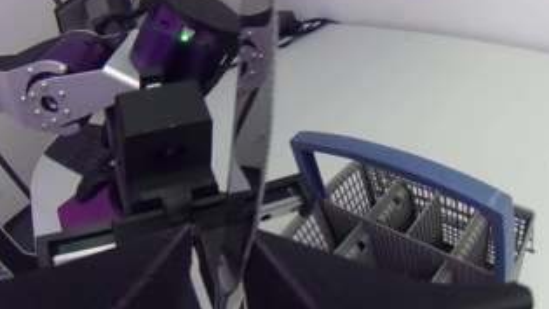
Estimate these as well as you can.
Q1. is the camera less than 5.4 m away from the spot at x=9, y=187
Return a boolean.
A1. true

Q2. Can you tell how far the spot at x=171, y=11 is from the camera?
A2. 0.208 m

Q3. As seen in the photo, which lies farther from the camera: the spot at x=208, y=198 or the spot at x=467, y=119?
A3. the spot at x=467, y=119

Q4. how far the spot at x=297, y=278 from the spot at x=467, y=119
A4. 0.618 m

